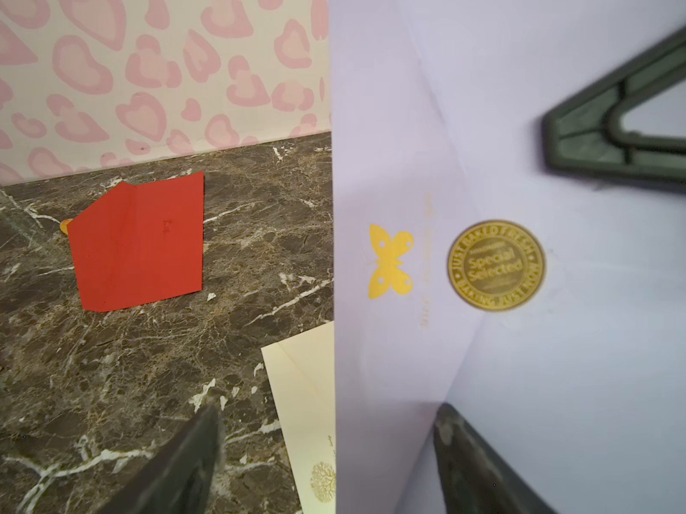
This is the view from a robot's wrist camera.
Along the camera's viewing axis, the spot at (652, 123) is 6.6 centimetres out.
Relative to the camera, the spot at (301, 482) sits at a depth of 22.7 centimetres.
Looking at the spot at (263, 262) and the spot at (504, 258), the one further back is the spot at (263, 262).
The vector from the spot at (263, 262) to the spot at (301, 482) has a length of 21.4 centimetres.
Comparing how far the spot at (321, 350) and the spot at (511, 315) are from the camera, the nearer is the spot at (511, 315).
